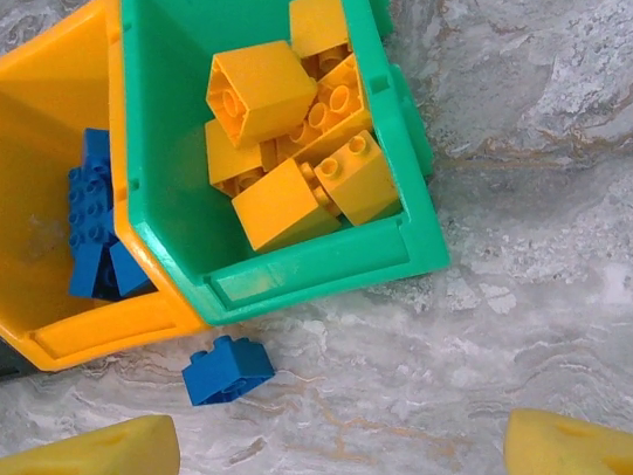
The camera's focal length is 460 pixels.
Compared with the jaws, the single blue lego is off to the left.
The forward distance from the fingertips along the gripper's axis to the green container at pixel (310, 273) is 10.9 centimetres.
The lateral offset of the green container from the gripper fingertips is 1.2 centimetres left.
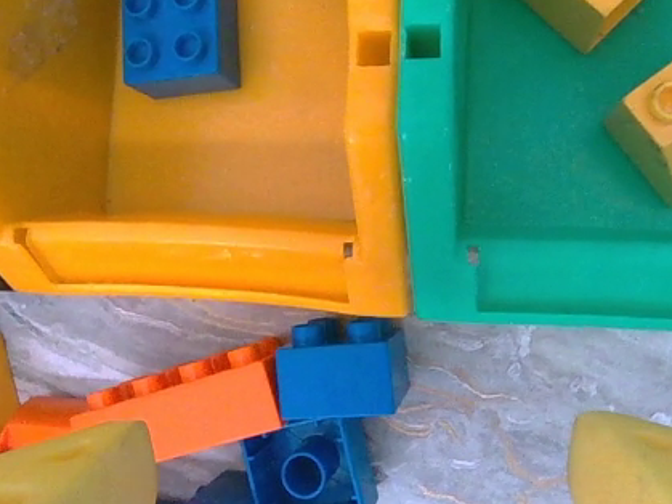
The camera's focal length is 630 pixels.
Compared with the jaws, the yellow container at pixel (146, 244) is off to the left.
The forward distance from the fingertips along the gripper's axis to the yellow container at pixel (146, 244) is 7.7 centimetres.
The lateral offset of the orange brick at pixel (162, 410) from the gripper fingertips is 5.5 centimetres left.
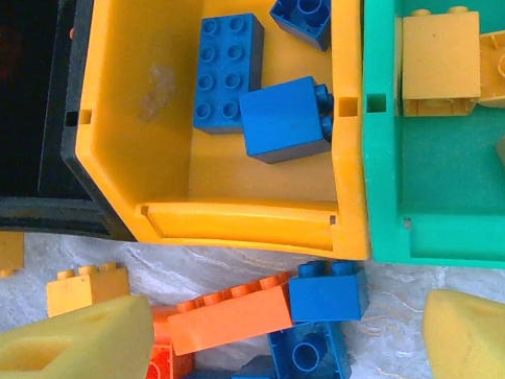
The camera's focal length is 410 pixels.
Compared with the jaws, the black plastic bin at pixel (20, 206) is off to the left.
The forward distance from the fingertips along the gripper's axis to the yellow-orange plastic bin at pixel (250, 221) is 8.6 centimetres.
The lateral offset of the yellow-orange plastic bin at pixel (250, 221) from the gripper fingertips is 1.5 centimetres left.
